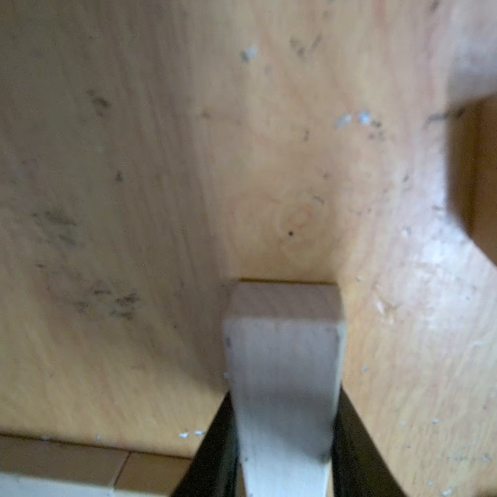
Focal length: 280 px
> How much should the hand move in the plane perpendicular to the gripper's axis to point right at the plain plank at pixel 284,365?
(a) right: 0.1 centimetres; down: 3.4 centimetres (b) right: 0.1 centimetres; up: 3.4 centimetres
(b)
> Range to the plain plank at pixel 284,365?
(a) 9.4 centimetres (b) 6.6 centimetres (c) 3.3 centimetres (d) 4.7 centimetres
(b)
